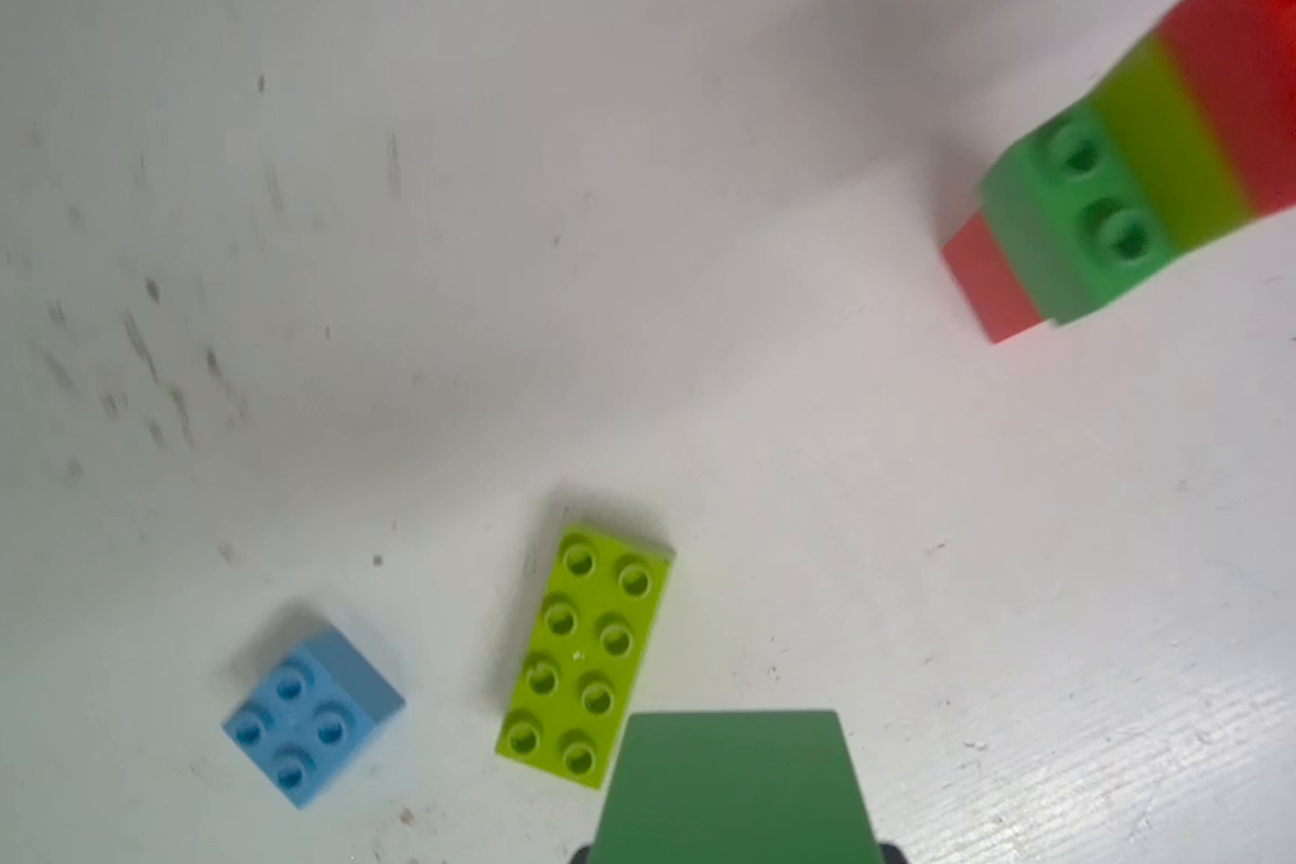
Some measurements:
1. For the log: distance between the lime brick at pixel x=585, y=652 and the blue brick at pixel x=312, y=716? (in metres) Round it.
0.08 m.
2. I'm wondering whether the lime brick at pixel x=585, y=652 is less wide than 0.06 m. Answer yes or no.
Yes.
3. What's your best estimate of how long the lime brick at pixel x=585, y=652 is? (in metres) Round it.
0.06 m.
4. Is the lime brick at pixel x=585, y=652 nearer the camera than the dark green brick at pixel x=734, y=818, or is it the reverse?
The dark green brick.
